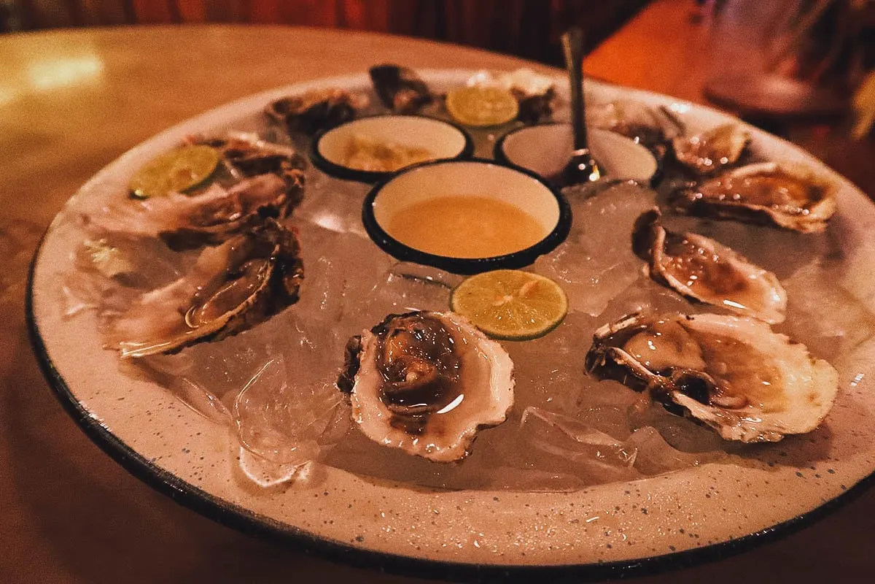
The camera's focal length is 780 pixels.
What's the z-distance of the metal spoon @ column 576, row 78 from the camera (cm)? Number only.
40.3

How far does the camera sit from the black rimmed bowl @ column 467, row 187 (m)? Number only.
0.369

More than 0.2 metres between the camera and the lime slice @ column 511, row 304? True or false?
true

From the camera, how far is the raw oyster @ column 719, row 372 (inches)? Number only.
10.3

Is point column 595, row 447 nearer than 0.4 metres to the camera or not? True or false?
true

